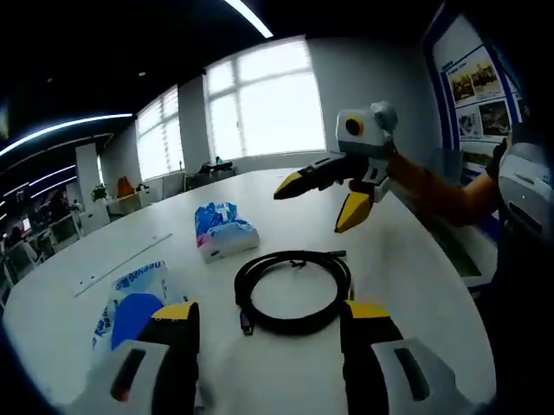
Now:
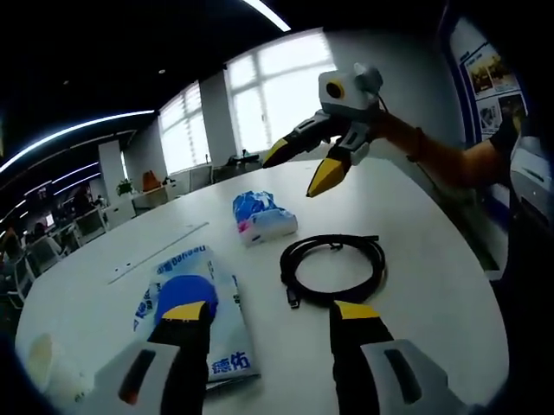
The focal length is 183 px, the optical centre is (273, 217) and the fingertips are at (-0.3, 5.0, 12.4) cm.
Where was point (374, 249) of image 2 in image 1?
[339, 267]
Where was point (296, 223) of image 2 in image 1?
[257, 237]
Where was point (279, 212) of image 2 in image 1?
[238, 225]
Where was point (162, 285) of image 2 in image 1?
[119, 302]
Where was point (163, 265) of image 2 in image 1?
[121, 281]
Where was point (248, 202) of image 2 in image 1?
[209, 215]
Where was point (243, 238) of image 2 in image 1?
[202, 253]
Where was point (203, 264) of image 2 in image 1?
[157, 282]
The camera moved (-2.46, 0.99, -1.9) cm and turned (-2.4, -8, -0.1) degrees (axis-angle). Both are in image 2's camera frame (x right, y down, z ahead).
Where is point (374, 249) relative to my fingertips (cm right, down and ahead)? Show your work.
Same point in image 1: (339, 267)
Lens distortion: large, but it mostly cancels out here
Corrected for the turn = (339, 267) rotated by (2.4, 8, 0.1) degrees = (369, 262)
Shift in y = 262 − 249 = 13 px
Pixels from centre = 262 − 217 = 45 px
Depth = (focal length × move down − pixels from centre × move ahead) ÷ shift = (183 × 0.99 − 45 × (-1.9)) ÷ 13 = (181.17 − (-85.5)) ÷ 13 = 266.67 ÷ 13 = 20.5 cm
Right of the camera ≈ 13.0 cm
Down from the camera ≈ 4.1 cm
Offset = (right, down, depth) − fingertips = (13.0, 4.1, 20.5) − (-0.3, 5.0, 12.4) = (13.3, -0.9, 8.1) cm
Between the fingers? no
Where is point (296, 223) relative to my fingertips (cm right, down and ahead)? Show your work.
Same point in image 1: (257, 237)
Lens distortion: small
Corrected for the turn = (257, 237) rotated by (2.4, 8, 0.1) degrees = (283, 229)
Shift in x = 283 − 296 = -13 px
Pixels from centre = 283 − 273 = 10 px
Depth = (focal length × move right − pixels from centre × move ahead) ÷ shift = (183 × (-2.46) − 10 × (-1.9)) ÷ (-13) = (-450.18 − (-19)) ÷ (-13) = -431.18 ÷ (-13) = 33.2 cm
Right of the camera = (x − centre x) × depth ÷ focal length = (296 − 273) × 33.2 ÷ 183 = 4.2 cm
Down from the camera = (y − centre y) × depth ÷ focal length = (223 − 217) × 33.2 ÷ 183 = 1.1 cm
Offset = (right, down, depth) − fingertips = (4.2, 1.1, 33.2) − (-0.3, 5.0, 12.4) = (4.5, -3.9, 20.8) cm
Between the fingers? no
